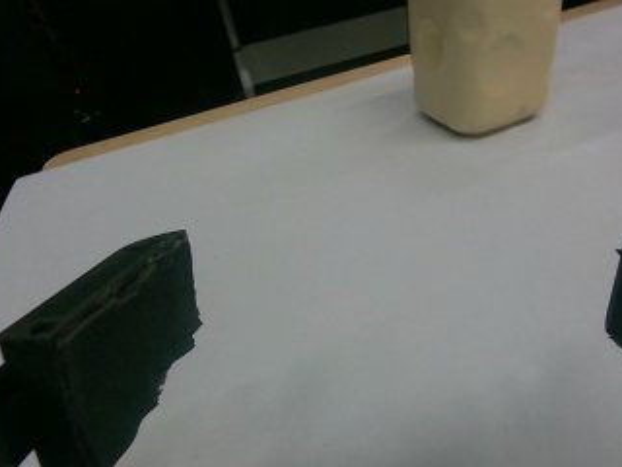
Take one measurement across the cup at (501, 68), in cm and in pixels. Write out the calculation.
Actual span ≈ 9.7 cm
Endpoints: (413, 68), (551, 68)
Span in the image = 551 - 413 = 138 px
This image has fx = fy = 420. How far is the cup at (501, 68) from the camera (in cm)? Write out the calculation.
Depth = focal length * actual span / span in the image = 420 * 9.7 / 138 = 29.5 cm
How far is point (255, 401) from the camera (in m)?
0.166
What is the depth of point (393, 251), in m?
0.224
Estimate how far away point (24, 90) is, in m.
1.130
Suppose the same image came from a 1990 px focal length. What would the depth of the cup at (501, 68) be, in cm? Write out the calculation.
Depth = focal length * actual span / span in the image = 1990 * 9.7 / 138 = 139.9 cm
